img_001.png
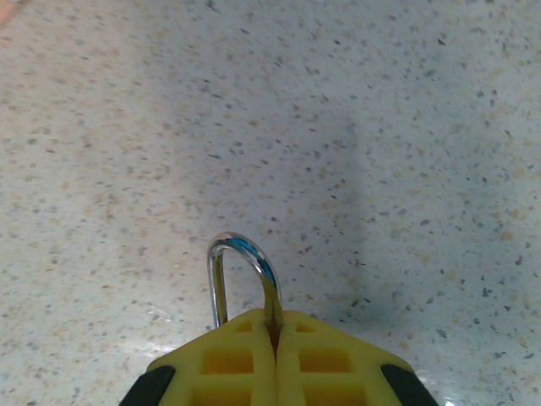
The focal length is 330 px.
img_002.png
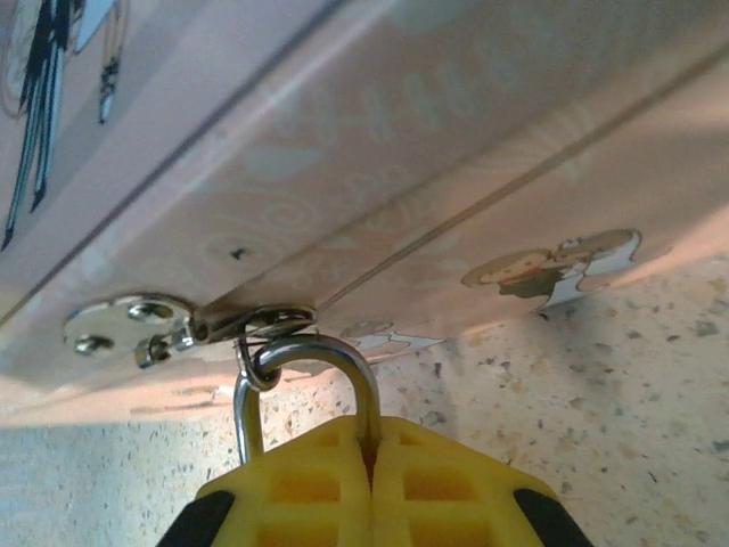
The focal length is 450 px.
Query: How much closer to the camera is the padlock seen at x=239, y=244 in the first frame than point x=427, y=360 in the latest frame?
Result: 2.8 cm
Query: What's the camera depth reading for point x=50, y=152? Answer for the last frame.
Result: approx. 6.7 cm
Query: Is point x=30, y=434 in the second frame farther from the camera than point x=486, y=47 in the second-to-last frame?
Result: yes
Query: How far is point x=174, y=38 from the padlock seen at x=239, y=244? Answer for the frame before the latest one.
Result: approx. 11.3 cm
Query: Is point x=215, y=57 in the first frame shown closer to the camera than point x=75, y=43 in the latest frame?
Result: no
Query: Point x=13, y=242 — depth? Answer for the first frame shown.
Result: approx. 16.6 cm
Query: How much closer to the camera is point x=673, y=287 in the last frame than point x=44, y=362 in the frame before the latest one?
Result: 7.8 cm
